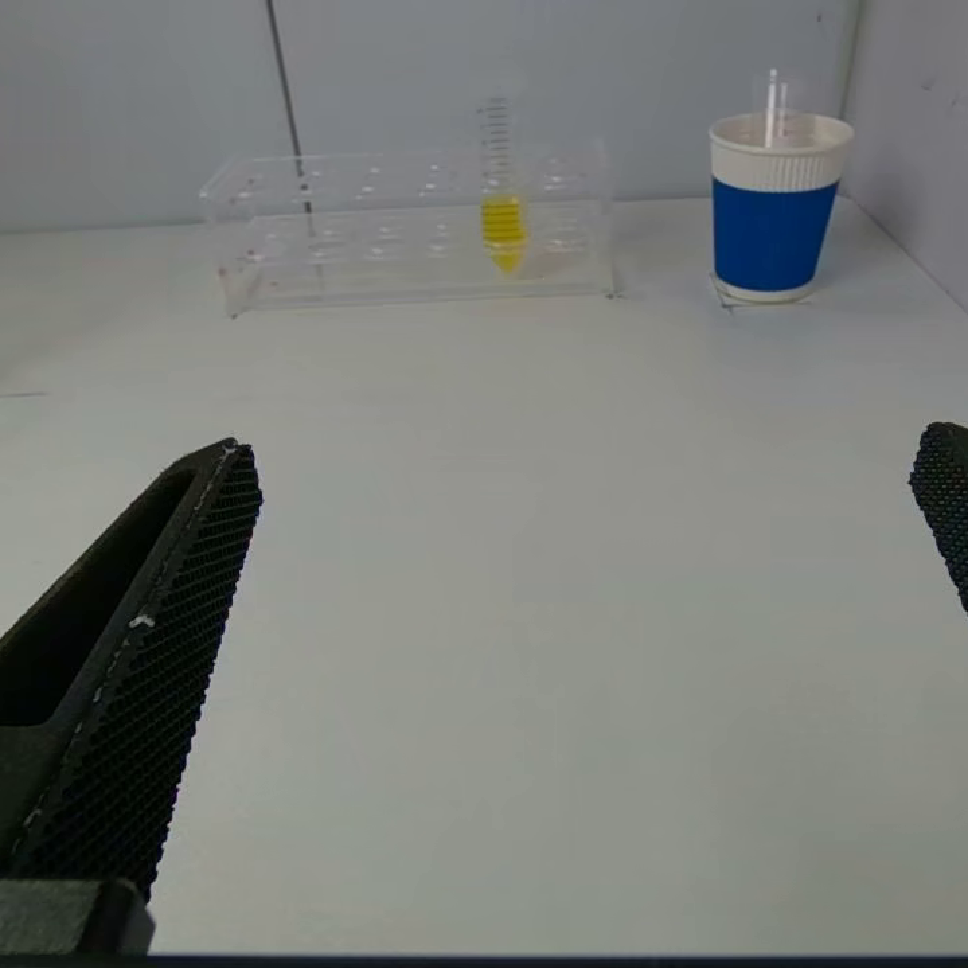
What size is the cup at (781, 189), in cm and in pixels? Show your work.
True span ≈ 10.7 cm
Edge pixels: (781, 114), (781, 301)
Span in pixels = 301 - 114 = 187 px
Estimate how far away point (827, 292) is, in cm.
52.4
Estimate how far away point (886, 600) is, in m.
0.314
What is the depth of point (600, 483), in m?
0.377
